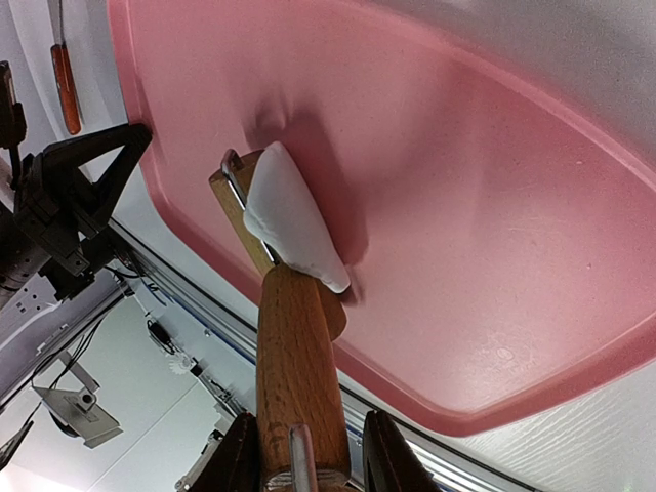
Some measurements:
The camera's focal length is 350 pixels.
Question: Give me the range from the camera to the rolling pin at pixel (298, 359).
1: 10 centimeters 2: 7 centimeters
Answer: 1

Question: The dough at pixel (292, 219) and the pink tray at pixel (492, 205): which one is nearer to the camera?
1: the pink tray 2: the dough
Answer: 1

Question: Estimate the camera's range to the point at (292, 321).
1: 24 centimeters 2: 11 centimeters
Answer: 2

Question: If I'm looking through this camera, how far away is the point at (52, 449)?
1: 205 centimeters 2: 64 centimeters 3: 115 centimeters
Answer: 3

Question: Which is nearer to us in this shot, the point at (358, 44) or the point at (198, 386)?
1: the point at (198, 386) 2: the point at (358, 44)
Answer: 2

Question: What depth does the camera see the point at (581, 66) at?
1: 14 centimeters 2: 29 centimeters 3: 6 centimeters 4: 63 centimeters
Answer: 3

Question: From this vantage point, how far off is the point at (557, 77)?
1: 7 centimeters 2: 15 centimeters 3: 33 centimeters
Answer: 1

